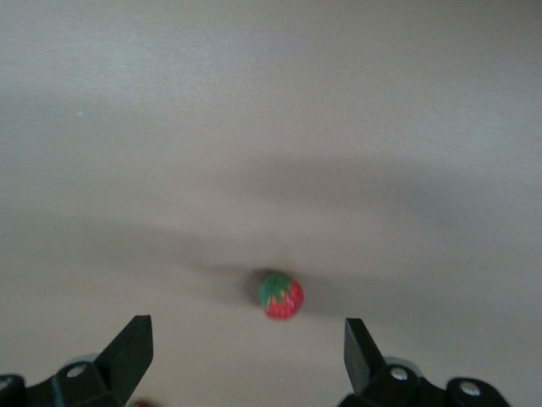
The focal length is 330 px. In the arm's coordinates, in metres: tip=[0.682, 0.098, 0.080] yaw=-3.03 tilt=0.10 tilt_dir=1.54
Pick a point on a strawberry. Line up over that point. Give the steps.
Strawberry: at (281, 297)
Spot straight below the gripper: (258, 262)
Gap right in the image: about 0.016 m
Gap up in the image: about -0.016 m
Image right, in the arm's axes = (cos(yaw), sin(yaw)) = (cos(-3.03), sin(-3.03)) = (-0.994, -0.111)
Image up, in the arm's axes = (-sin(yaw), cos(yaw)) = (0.111, -0.994)
Move = gap right * image right + gap up * image up = 0.016 * (-0.994, -0.111) + (-0.016) * (0.111, -0.994) = (-0.018, 0.014) m
Target = tip + move = (0.682, 0.098) + (-0.018, 0.014) = (0.664, 0.112) m
Length of the move = sqrt((-0.018)^2 + 0.014^2) = 0.023 m
Lined up already (within 0.02 m)? 0.023 >= 0.02, so no
